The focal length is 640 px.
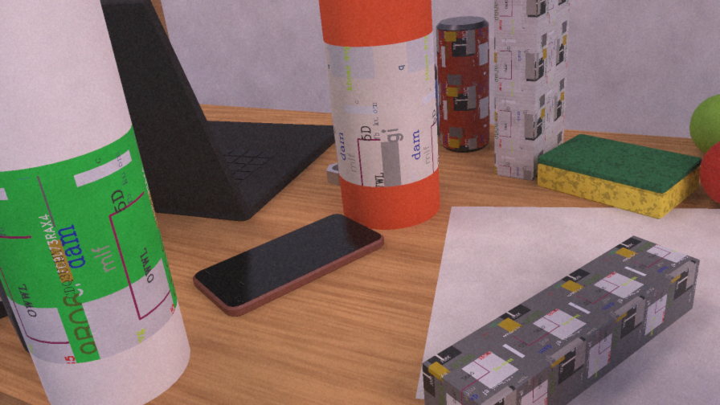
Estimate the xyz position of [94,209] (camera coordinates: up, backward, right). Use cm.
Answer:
(-0.3, -32.4, -13.5)

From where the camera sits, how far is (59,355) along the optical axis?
350 mm

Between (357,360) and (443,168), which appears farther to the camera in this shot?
(443,168)

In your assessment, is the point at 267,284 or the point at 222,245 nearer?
the point at 267,284

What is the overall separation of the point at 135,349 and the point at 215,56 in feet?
2.909

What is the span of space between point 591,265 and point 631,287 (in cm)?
3.0

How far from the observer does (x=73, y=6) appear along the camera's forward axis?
0.297 m

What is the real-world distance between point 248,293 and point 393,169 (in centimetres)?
15.3

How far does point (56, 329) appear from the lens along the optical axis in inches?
13.46

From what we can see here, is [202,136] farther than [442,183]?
No

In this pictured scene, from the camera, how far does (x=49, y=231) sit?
318mm

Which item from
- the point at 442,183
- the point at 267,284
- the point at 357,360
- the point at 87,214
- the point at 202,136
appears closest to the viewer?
the point at 87,214

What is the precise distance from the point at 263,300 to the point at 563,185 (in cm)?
28.7

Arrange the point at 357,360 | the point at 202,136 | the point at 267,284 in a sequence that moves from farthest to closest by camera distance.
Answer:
1. the point at 202,136
2. the point at 267,284
3. the point at 357,360

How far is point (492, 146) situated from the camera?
691mm

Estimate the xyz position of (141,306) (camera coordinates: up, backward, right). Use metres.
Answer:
(-0.058, -0.358, -0.123)

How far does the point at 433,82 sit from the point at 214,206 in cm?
22.4

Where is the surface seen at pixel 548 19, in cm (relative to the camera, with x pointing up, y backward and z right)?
(16.0, -56.0, 16.5)

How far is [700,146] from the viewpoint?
0.604 meters

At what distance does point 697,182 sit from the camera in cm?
54.7

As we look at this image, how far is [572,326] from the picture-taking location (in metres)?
0.344

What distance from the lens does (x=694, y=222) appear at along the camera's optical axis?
1.654ft

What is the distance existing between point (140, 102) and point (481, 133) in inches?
13.58
